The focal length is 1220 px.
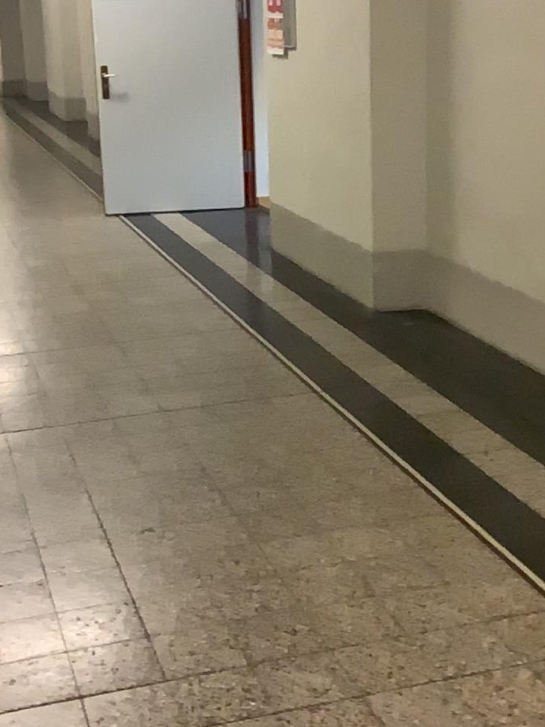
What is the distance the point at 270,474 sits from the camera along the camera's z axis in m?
3.99

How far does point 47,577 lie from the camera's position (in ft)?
11.0

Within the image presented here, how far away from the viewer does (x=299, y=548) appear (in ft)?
11.4

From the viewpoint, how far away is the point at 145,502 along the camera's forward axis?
12.4 feet

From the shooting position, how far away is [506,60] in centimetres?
490

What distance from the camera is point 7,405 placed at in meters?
4.68

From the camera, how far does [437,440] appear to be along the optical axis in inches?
167

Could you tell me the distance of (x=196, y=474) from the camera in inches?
158

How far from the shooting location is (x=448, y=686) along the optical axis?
9.19 ft
